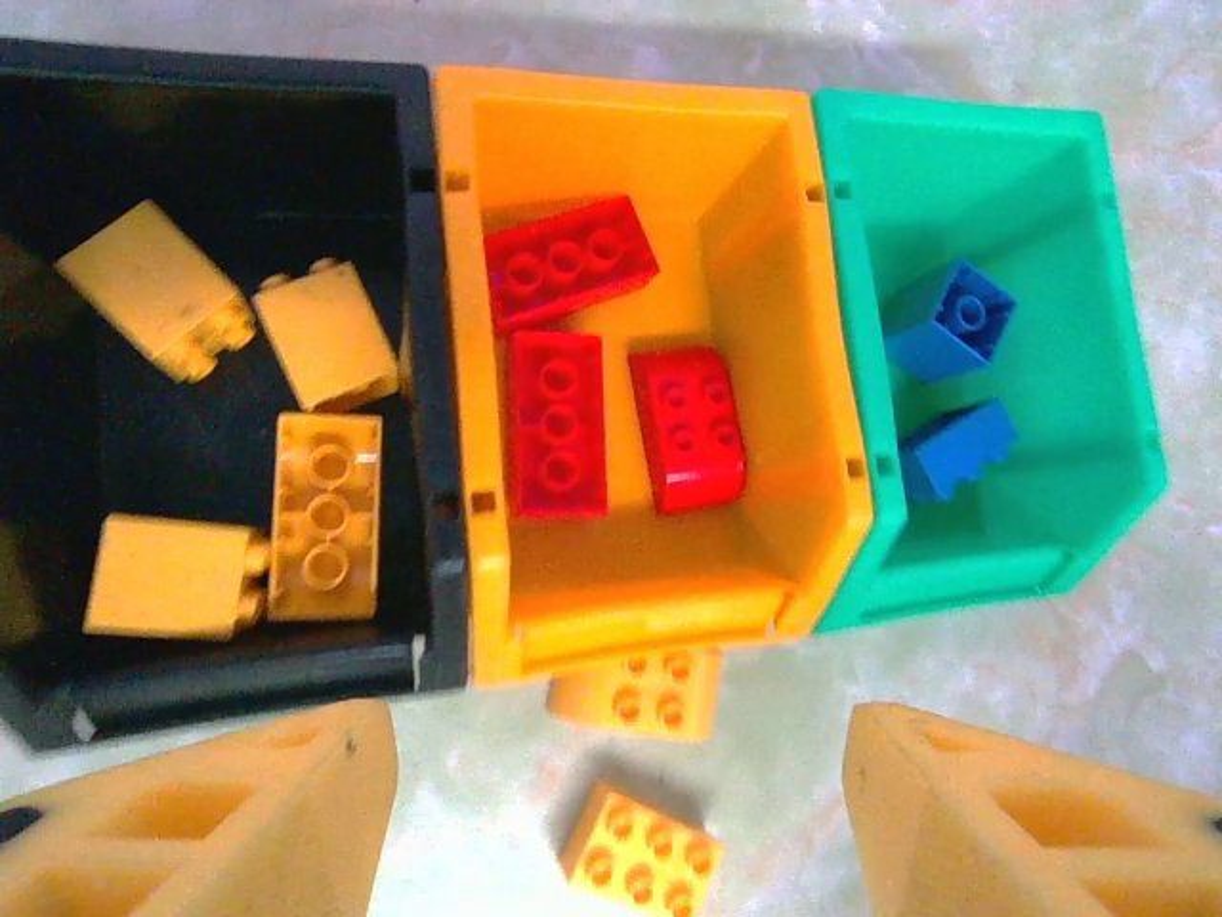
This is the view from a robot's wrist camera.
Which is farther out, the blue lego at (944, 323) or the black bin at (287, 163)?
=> The blue lego
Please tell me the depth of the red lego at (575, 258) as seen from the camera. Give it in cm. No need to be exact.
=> About 27 centimeters
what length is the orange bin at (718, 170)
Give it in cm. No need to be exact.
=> About 18 centimeters
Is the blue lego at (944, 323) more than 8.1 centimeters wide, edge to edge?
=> No
